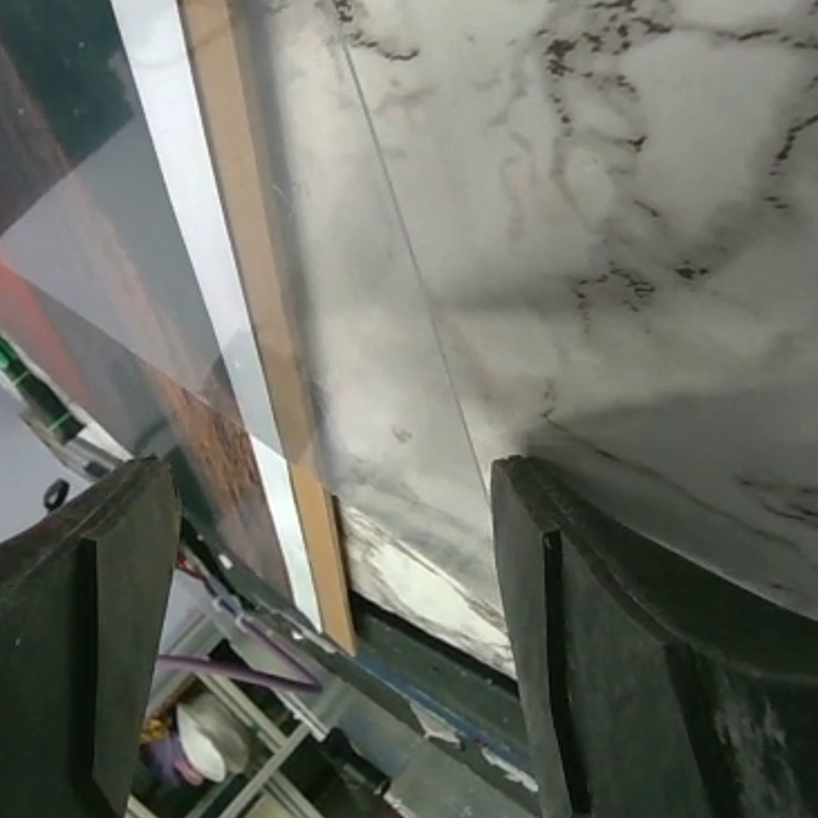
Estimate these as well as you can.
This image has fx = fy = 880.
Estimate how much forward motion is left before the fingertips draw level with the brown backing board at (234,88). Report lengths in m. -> Along the tool axis, the brown backing board at (234,88) sits beyond the tool tip by 0.030 m.
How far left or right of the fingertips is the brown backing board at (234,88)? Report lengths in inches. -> Measured sideways from the fingers, the position of the brown backing board at (234,88) is 0.5 in to the left.
